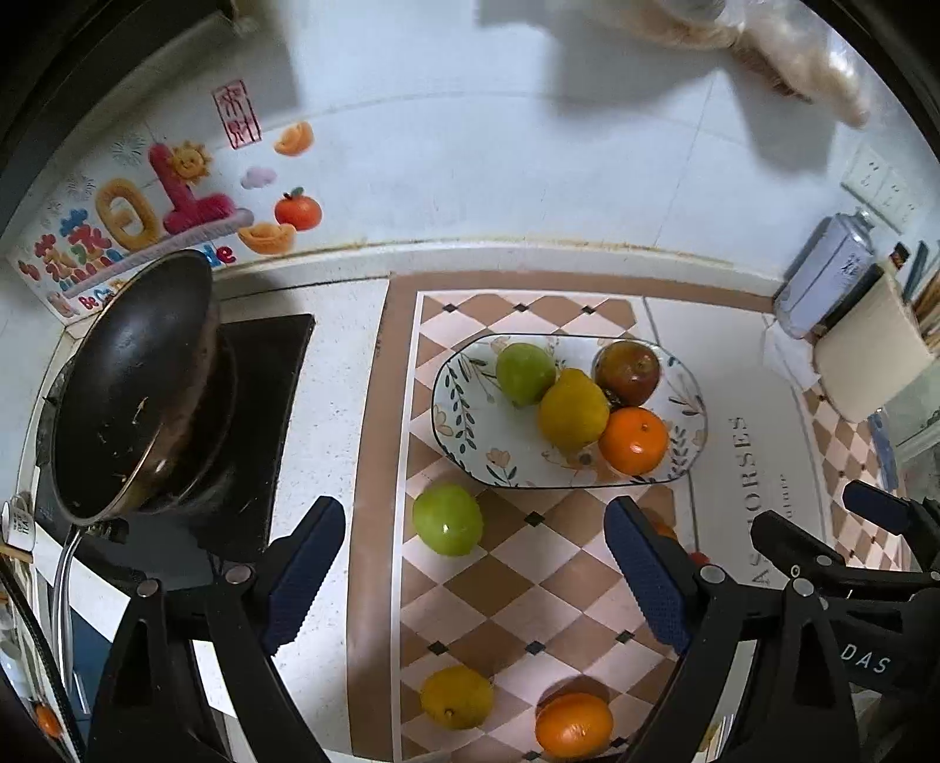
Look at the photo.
The yellow lemon at (573, 409) is approximately 0.06m in width.
From where the picture was taken, the yellow lemon at (573, 409) is about 0.28m away.
Going straight from the green fruit at (445, 512) to the black stove at (210, 520) covers 0.27m.
Relative to the camera, the green fruit at (445, 512) sits at a depth of 0.27m.
